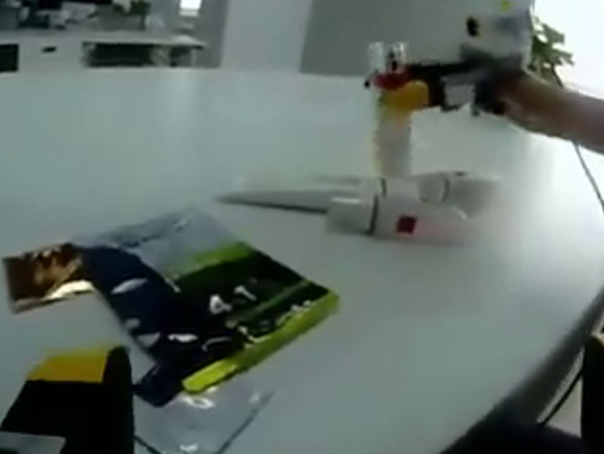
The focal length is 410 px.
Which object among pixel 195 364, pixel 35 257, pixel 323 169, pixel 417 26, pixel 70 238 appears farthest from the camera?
pixel 417 26

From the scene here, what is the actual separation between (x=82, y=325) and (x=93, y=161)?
265 millimetres

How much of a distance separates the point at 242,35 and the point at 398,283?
2.955 meters

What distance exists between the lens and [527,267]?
0.324 meters

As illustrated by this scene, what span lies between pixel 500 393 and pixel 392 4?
3.472 metres

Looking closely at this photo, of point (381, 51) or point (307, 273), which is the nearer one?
point (307, 273)

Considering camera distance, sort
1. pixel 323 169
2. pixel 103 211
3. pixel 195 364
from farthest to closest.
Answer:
pixel 323 169
pixel 103 211
pixel 195 364

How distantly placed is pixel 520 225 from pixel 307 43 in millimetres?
3992

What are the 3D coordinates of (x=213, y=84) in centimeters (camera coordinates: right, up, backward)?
(-22.3, 34.0, -94.2)

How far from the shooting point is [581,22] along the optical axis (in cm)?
184.2

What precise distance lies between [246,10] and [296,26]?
0.464 meters

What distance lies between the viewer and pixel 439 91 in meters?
0.390

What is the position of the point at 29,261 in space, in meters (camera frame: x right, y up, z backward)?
(-0.192, -0.032, -0.243)

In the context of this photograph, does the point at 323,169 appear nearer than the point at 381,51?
No

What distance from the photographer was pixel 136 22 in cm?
358.3

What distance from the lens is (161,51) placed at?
2.757 meters

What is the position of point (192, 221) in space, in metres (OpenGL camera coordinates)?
(-0.092, 0.003, -0.334)

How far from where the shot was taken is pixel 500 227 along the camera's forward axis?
15.61 inches

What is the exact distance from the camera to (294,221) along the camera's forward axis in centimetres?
36.4

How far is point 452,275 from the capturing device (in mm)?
308

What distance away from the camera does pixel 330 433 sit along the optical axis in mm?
175

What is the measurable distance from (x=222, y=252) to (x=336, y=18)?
151.60 inches

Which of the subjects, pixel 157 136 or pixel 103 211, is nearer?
pixel 103 211
